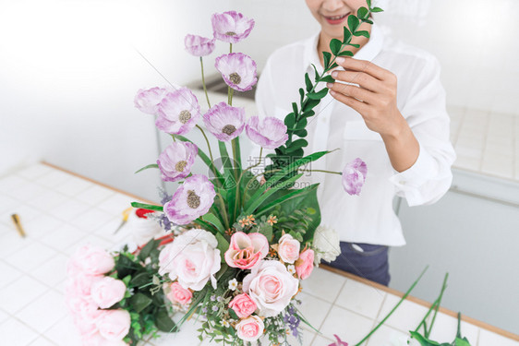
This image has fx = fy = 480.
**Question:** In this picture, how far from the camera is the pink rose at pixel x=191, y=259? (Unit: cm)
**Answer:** around 73.0 centimeters

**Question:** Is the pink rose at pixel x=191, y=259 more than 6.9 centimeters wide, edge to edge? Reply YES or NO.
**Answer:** YES

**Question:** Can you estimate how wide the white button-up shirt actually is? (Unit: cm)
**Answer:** around 49.3 centimeters

